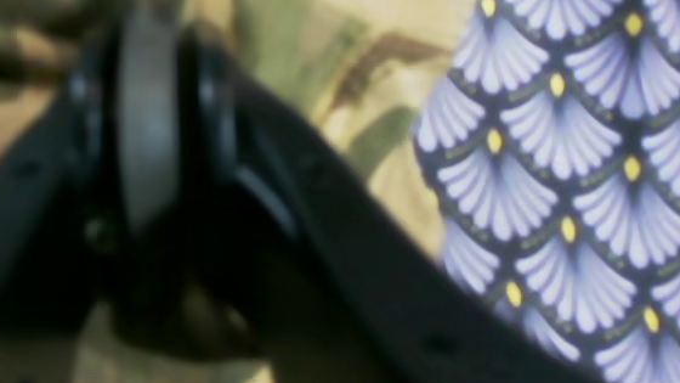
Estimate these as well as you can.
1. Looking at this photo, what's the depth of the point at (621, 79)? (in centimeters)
20.9 cm.
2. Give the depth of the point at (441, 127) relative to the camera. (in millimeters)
186 mm.
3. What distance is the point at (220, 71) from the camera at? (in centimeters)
9.6 cm.
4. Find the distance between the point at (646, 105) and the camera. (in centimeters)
21.2 cm.
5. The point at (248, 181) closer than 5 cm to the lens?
Nope.
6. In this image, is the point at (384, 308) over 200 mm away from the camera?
Nope.
